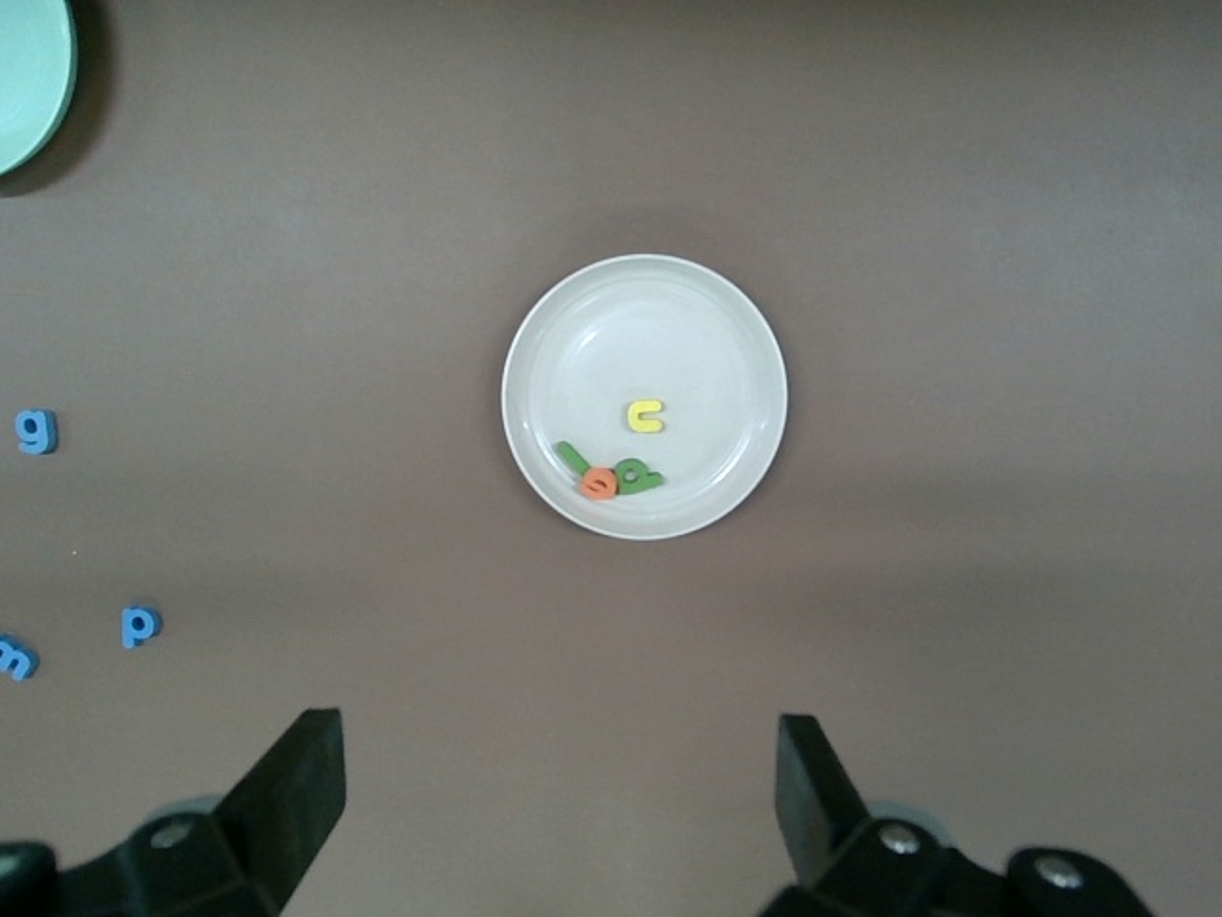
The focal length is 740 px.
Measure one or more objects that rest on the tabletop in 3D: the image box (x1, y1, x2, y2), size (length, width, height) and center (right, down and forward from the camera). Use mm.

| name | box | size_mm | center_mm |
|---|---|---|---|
| white plate | [502, 254, 787, 541] | [195, 193, 21] | [23, -41, 527] |

